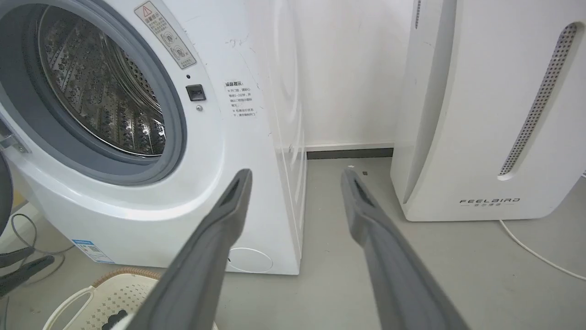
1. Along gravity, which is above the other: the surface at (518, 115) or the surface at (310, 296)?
The surface at (518, 115)
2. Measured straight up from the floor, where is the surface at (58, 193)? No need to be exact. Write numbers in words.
Twelve inches
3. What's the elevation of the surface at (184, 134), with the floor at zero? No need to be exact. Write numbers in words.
Sixteen inches
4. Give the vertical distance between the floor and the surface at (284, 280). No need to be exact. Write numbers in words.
Zero inches
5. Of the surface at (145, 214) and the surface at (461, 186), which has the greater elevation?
The surface at (145, 214)
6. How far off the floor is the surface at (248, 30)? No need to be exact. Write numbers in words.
Twenty-two inches
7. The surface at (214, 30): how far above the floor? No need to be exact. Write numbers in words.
Twenty-two inches
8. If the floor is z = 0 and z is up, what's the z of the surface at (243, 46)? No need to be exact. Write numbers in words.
Twenty-one inches
